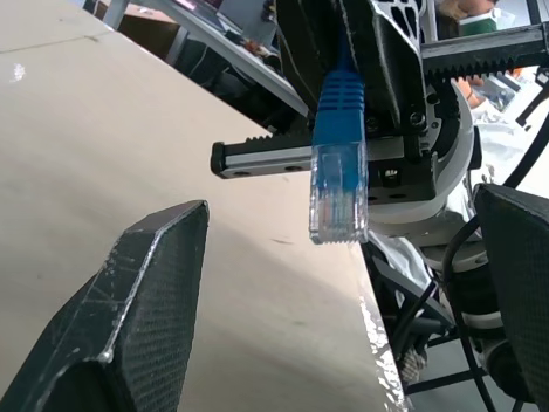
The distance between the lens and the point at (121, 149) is 36.3cm.
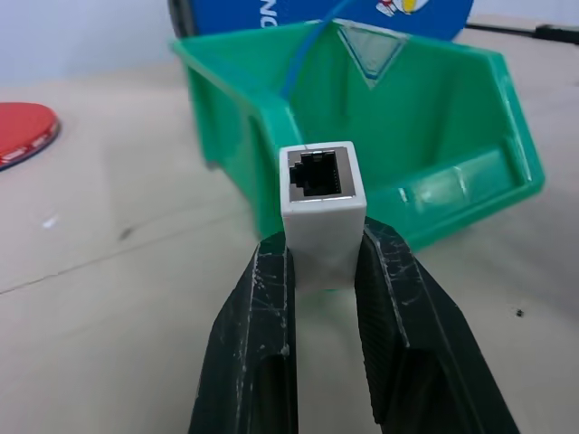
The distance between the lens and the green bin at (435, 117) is 18.5cm.
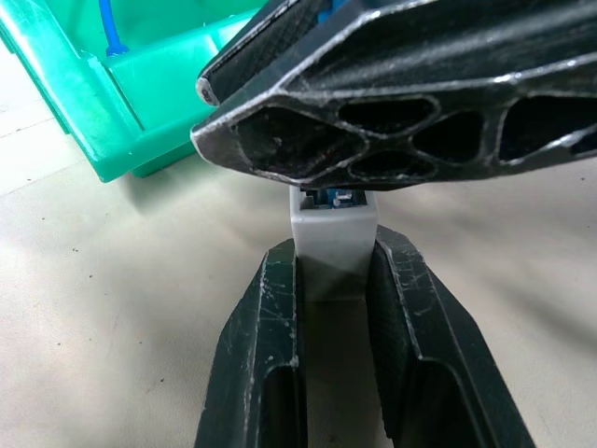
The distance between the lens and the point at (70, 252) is 10.8cm.
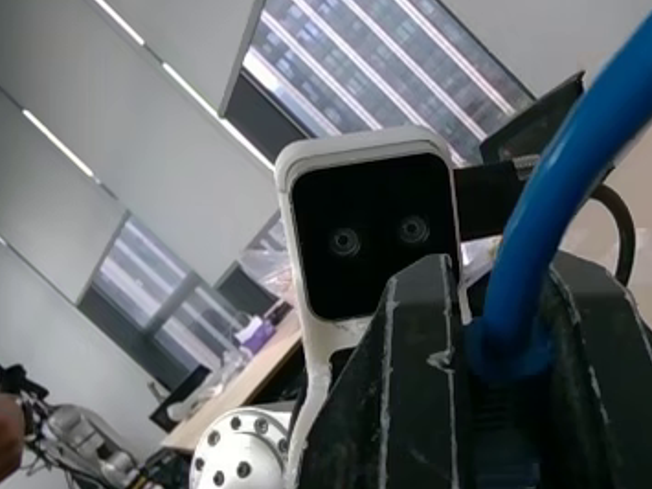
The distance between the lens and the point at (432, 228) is 19.2cm.
